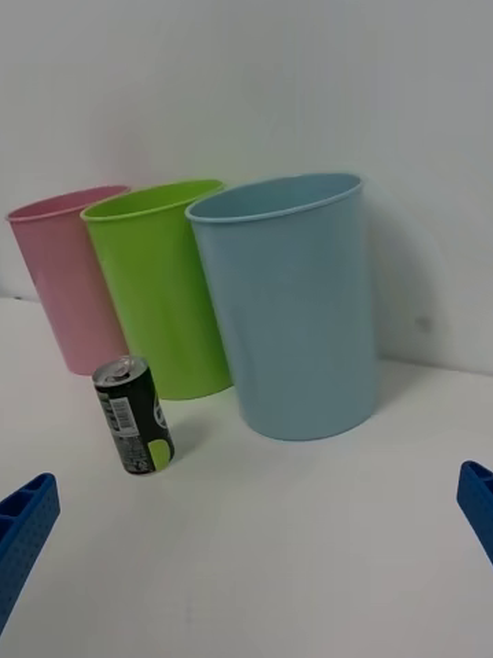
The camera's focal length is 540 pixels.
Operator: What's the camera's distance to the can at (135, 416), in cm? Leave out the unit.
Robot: 48.7
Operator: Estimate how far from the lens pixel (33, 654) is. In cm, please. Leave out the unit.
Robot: 35.9
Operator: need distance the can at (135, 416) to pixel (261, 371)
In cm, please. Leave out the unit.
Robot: 12.1
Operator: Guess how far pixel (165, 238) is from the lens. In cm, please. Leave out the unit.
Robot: 54.9
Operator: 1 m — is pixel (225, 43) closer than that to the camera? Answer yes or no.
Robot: Yes
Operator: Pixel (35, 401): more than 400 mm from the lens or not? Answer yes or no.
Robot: Yes
